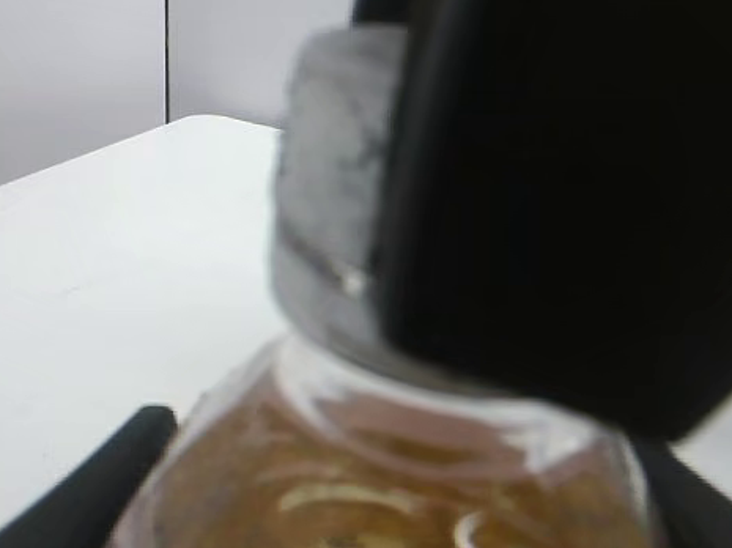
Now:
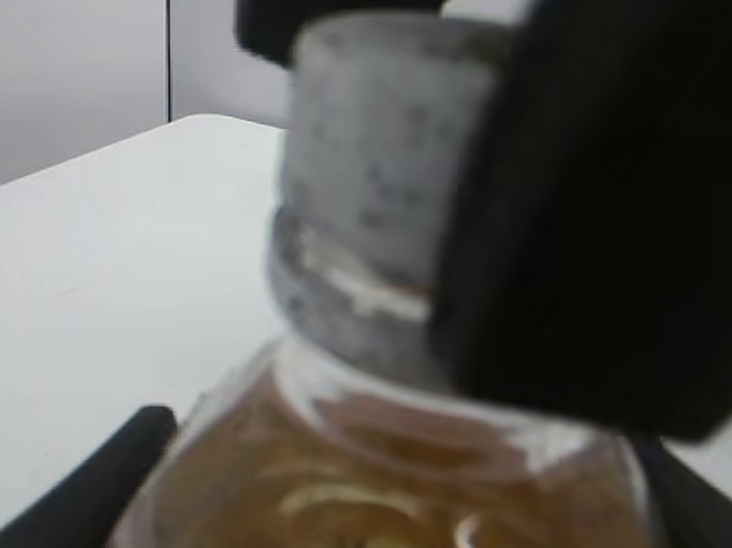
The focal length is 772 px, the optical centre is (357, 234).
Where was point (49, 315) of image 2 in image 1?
[49, 317]
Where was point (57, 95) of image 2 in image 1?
[56, 96]
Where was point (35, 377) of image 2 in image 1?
[35, 379]
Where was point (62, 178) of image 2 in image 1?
[61, 179]
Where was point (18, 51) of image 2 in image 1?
[17, 52]
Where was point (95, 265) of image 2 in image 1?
[94, 266]
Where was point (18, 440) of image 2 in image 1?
[18, 442]
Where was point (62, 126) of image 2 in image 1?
[61, 127]
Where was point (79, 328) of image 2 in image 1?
[79, 330]
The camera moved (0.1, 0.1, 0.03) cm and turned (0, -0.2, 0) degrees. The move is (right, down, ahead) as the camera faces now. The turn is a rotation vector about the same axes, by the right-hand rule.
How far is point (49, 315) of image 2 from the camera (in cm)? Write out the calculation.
In image 1: (49, 317)
Lens distortion: small
Corrected for the turn = (49, 317) rotated by (0, 0.2, 0) degrees = (52, 317)
Parallax in x = 52 − 49 = 3 px, too small to triangulate
Depth ≈ 38.2 cm
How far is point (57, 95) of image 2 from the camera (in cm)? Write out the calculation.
In image 1: (56, 96)
Lens distortion: small
Corrected for the turn = (56, 96) rotated by (0, 0.2, 0) degrees = (59, 96)
Parallax in x = 59 − 57 = 2 px, too small to triangulate
Depth ≈ 66.0 cm
